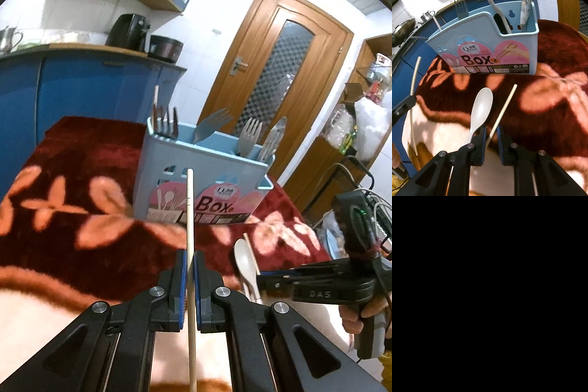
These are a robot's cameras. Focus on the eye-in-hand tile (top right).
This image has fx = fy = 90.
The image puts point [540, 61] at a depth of 16 centimetres.
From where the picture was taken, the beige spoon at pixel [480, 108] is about 12 centimetres away.
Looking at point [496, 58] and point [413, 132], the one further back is point [413, 132].
